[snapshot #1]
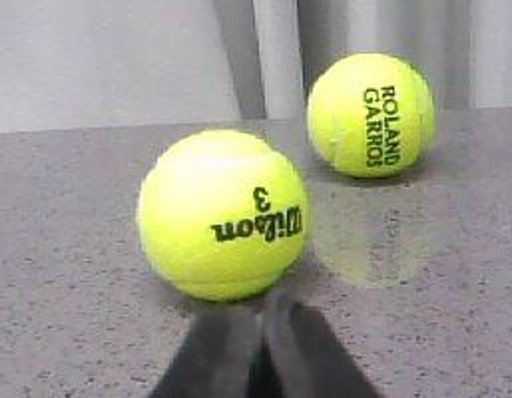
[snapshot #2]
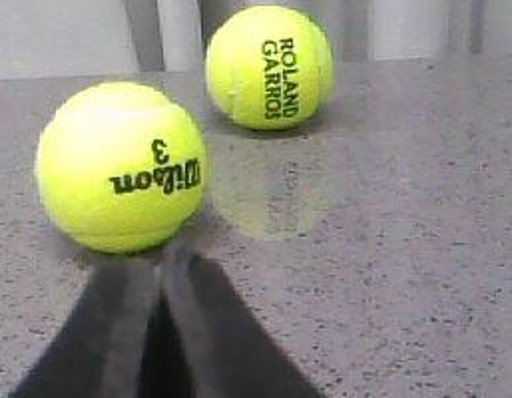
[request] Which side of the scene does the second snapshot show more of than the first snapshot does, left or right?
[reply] right
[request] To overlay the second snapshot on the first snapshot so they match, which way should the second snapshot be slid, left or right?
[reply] right
